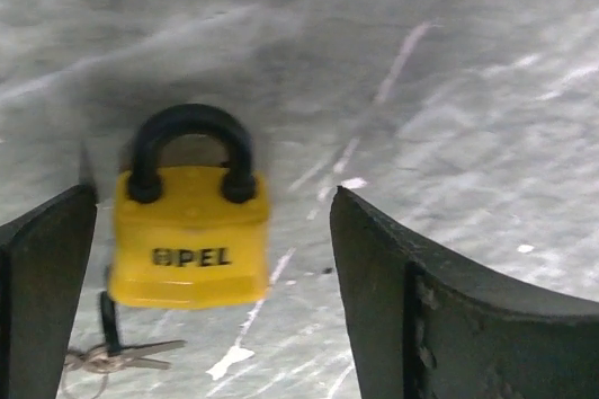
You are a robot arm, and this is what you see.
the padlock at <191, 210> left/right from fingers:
Left by 0.5 centimetres.
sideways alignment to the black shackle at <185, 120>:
Left by 0.7 centimetres.
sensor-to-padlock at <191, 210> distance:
13.8 centimetres.
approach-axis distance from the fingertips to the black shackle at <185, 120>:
0.8 centimetres.
